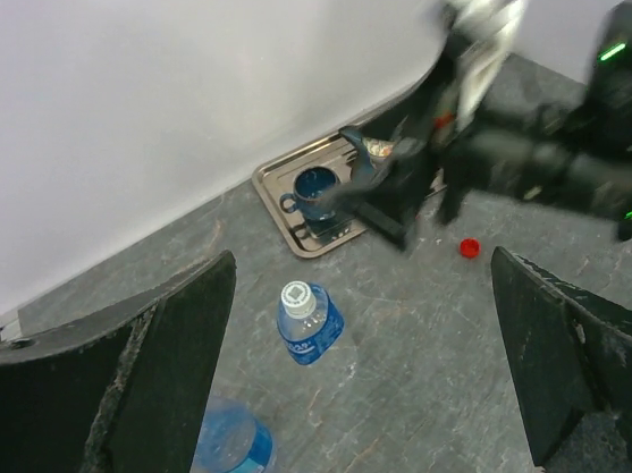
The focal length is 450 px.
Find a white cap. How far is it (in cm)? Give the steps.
Position in the image: (296, 296)
Opposite edges: (289, 283), (306, 315)
Apparent span = √((306 - 289)² + (315 - 283)²) = 36 px
Physical span ≈ 3.5 cm
Distance = focal length × physical span / apparent span = 450 × 3.5 / 36 = 43.8 cm
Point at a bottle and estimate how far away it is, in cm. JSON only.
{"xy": [233, 444], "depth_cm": 41.1}
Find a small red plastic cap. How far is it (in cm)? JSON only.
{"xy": [470, 248], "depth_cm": 67.9}
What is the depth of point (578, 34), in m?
0.917
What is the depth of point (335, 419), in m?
0.546
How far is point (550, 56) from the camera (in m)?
0.999
